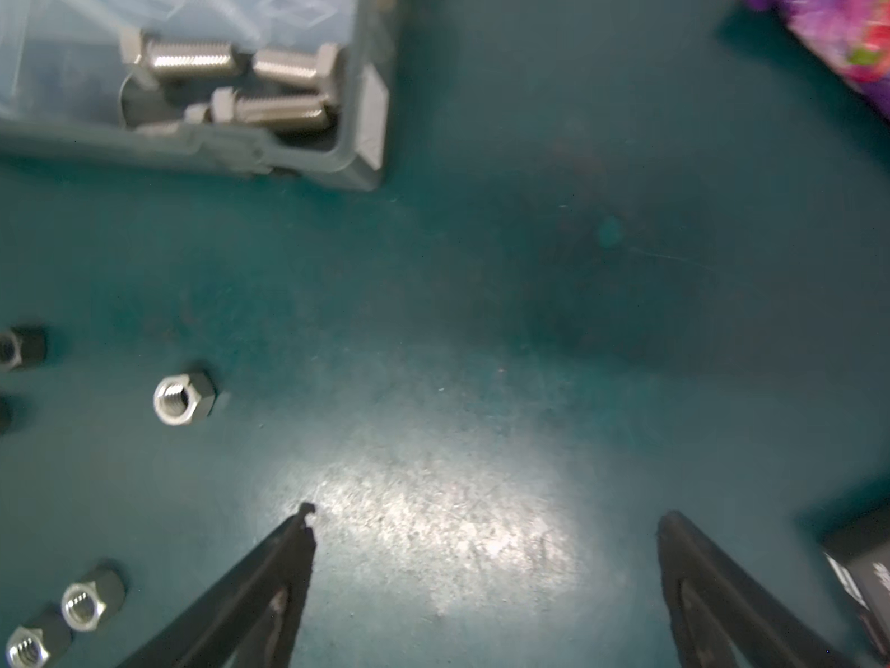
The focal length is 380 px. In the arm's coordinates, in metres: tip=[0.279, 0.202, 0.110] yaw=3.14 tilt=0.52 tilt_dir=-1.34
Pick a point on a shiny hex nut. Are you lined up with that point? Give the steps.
Shiny hex nut: at (38, 641)
Where the gripper would land: (504, 434)
Error right in the picture ≈ -0.253 m
Error up in the picture ≈ -0.105 m
Picture right, in the arm's axes = (cos(yaw), sin(yaw)) = (cos(3.14), sin(3.14)) = (-1.000, 0.002)
Picture up, in the arm's axes = (-sin(yaw), cos(yaw)) = (-0.002, -1.000)
Move = error right × picture right + error up × picture up = -0.253 × (-1.000, 0.002) + (-0.105) × (-0.002, -1.000) = (0.253, 0.104) m
Goal = tip + move = (0.279, 0.202) + (0.253, 0.104) = (0.532, 0.306) m
Length of the move = √(0.253² + 0.104²) = 0.274 m
Lined up (within 0.02 m)? 0.274 ≥ 0.02, so no
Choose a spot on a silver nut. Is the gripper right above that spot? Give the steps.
Silver nut: at (184, 395)
Where the gripper would land: (504, 434)
Error right in the picture ≈ -0.175 m
Error up in the picture ≈ 0.018 m
Picture right, in the arm's axes = (cos(yaw), sin(yaw)) = (cos(3.14), sin(3.14)) = (-1.000, 0.002)
Picture up, in the arm's axes = (-sin(yaw), cos(yaw)) = (-0.002, -1.000)
Move = error right × picture right + error up × picture up = -0.175 × (-1.000, 0.002) + 0.018 × (-0.002, -1.000) = (0.175, -0.018) m
Goal = tip + move = (0.279, 0.202) + (0.175, -0.018) = (0.454, 0.184) m
Length of the move = √(0.175² + (-0.018)²) = 0.176 m
Lined up (within 0.02 m)? 0.176 ≥ 0.02, so no
